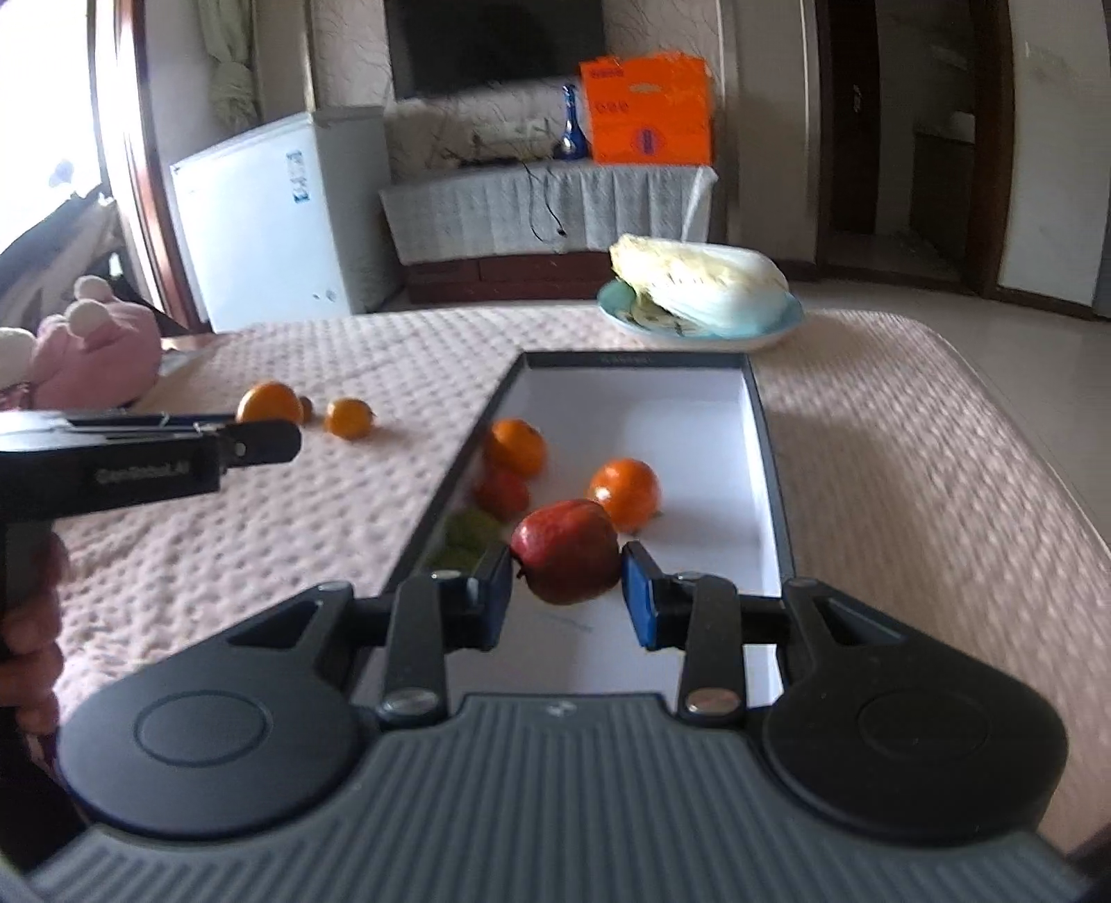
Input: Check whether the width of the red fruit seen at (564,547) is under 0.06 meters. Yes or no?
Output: yes
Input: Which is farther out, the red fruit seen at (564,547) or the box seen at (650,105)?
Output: the box
